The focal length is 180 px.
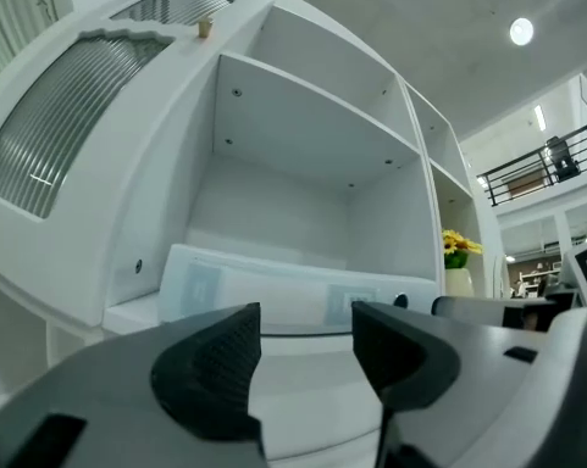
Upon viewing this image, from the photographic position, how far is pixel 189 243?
34.9 cm

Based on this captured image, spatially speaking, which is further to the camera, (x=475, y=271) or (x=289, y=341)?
(x=475, y=271)

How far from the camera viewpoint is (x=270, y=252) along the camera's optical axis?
406 millimetres

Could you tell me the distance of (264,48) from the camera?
374 millimetres

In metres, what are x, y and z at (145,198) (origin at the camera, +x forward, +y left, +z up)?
(0.148, 0.139, 0.030)

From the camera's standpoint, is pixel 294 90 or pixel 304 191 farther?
pixel 304 191

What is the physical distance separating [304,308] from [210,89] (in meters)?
0.306

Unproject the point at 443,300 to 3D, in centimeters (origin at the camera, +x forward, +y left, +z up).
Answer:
(13.6, -13.5, -6.5)

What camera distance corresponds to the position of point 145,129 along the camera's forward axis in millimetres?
120

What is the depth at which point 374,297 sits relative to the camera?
180 millimetres

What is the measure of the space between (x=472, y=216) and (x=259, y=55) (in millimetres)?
793

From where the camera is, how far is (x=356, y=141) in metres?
0.308

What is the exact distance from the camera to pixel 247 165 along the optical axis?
0.420 metres

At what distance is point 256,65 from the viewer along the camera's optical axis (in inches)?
7.50

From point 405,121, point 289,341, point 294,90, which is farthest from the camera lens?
point 405,121

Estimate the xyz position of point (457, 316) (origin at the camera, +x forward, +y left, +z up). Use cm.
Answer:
(12.0, -13.7, -7.5)

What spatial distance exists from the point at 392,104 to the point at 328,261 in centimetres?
46.9

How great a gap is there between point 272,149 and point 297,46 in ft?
1.114

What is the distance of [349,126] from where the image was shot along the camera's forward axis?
0.899ft

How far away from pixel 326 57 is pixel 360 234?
513 millimetres

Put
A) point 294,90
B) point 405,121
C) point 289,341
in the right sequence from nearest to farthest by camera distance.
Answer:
point 289,341
point 294,90
point 405,121

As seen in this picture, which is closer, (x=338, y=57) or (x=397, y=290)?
(x=397, y=290)

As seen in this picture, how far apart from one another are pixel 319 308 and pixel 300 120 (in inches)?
11.36
